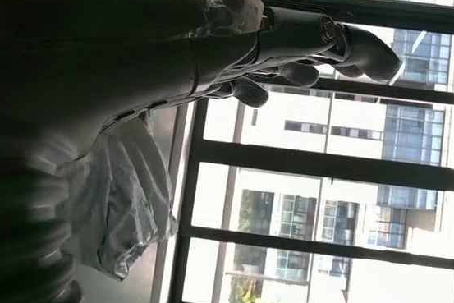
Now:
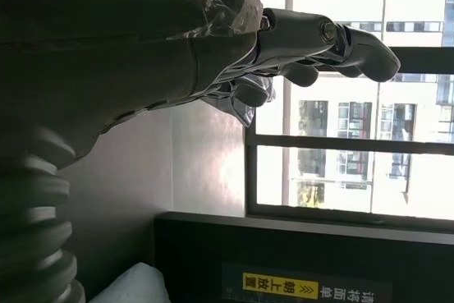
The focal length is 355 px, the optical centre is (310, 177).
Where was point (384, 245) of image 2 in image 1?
out of view
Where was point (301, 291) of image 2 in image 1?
out of view
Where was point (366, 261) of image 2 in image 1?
out of view
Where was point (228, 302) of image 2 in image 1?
out of view
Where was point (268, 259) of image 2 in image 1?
out of view
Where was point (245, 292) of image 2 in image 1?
out of view
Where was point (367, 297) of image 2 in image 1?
out of view
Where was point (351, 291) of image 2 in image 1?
out of view
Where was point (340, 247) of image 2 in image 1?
out of view
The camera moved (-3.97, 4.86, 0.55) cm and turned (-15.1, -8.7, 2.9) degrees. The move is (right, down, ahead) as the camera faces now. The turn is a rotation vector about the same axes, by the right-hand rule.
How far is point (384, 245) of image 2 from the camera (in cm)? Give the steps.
Same point in image 1: out of view, so can't triangulate
Depth ≈ 36.1 cm
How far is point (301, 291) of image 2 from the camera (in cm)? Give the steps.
Same point in image 1: out of view, so can't triangulate
Depth ≈ 38.4 cm
